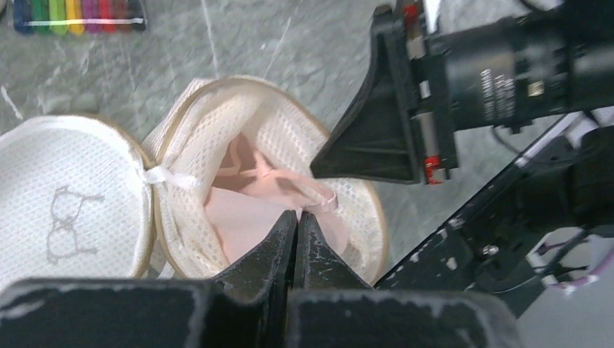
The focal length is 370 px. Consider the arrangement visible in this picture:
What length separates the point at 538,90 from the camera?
0.181 metres

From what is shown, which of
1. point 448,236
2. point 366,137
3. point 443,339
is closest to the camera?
point 443,339

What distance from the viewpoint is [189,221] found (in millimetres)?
237

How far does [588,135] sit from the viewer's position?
31.2cm

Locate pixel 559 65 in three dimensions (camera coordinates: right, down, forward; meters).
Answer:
(0.123, -0.053, 0.174)

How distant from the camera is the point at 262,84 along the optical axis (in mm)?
254

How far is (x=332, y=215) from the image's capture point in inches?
10.29

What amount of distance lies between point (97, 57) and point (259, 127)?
175mm

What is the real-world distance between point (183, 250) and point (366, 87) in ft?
0.505

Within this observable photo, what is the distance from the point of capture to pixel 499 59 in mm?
180

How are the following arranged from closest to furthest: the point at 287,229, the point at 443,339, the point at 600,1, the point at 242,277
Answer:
the point at 443,339
the point at 242,277
the point at 287,229
the point at 600,1

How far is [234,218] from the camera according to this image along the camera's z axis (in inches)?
9.53

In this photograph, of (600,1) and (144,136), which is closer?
(600,1)

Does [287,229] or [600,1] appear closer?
[287,229]

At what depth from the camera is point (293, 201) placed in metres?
0.259

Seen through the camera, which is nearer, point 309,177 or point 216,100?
point 216,100

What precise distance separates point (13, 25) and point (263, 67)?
0.208 metres

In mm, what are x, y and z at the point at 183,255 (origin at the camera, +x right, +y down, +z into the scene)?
(-79, 52, 237)

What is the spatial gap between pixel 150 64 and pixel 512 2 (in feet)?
1.488

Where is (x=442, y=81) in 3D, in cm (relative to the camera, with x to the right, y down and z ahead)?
(6.7, -4.6, 18.0)

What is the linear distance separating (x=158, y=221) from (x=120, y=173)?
45 millimetres

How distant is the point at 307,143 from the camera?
26.6cm

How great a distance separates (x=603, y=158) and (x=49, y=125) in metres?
0.419
